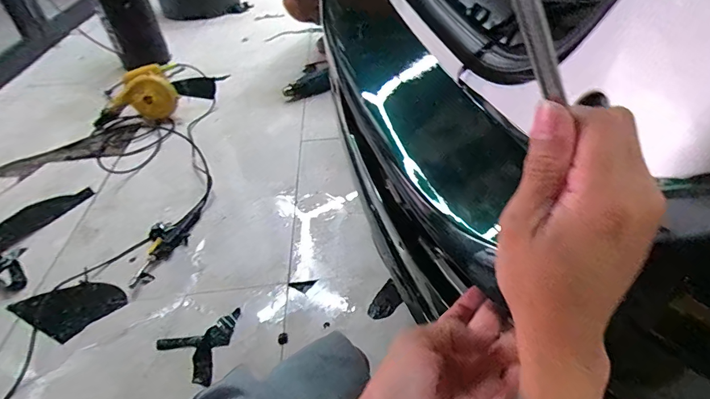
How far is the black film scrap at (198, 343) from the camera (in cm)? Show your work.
Edges: (155, 347), (241, 313)
Physical span ~ 19.6 cm
Span in the image = sqrt((241 - 155)**2 + (347 - 313)**2) = 92 px
Focal length ~ 410 px
Depth = focal length * physical span / span in the image = 410 * 19.6 / 92 = 87.3 cm
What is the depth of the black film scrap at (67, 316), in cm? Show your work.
Edges: (26, 323), (125, 292)
Physical span ~ 23.8 cm
Span in the image = sqrt((125 - 26)**2 + (323 - 292)**2) = 104 px
Depth = focal length * physical span / span in the image = 410 * 23.8 / 104 = 93.8 cm
